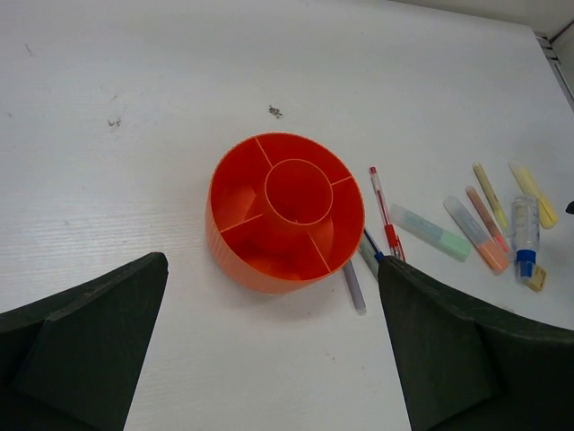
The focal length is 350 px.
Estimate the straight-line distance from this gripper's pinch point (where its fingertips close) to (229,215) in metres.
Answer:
0.229

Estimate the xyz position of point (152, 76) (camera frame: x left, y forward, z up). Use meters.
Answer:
(0.164, 0.434, 0.180)

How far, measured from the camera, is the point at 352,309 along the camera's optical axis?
1.311 ft

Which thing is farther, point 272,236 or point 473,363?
point 272,236

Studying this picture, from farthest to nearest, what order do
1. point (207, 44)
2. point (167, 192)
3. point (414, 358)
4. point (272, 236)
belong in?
point (207, 44) > point (167, 192) > point (272, 236) > point (414, 358)

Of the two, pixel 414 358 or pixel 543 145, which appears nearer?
pixel 414 358

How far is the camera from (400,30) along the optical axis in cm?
60.8

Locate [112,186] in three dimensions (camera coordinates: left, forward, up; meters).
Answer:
(0.183, 0.373, 0.037)

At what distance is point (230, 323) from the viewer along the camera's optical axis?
358 millimetres

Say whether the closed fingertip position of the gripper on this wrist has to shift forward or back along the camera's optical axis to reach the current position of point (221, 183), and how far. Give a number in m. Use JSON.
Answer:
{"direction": "forward", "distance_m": 0.187}

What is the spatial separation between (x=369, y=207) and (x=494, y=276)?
200 millimetres

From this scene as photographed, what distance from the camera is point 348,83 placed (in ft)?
1.722

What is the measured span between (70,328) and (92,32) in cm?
47.4

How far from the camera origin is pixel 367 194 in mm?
462

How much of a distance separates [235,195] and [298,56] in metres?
0.270

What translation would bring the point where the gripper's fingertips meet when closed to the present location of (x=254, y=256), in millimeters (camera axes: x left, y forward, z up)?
(24, 212, -19)

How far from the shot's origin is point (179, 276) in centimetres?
36.0

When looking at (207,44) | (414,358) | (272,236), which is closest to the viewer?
(414,358)

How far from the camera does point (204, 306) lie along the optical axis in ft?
1.169

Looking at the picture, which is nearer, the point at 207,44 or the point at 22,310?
the point at 22,310

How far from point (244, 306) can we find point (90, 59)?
347 millimetres

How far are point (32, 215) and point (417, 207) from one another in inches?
17.79

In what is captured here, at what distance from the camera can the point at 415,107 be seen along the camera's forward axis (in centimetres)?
54.8

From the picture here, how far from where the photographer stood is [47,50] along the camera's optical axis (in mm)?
407

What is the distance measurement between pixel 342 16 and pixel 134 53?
0.342 metres

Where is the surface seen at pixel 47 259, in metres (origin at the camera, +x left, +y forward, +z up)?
(0.225, 0.331, -0.037)

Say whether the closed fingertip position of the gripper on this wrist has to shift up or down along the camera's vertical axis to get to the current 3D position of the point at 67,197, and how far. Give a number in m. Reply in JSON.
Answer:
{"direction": "up", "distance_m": 0.040}
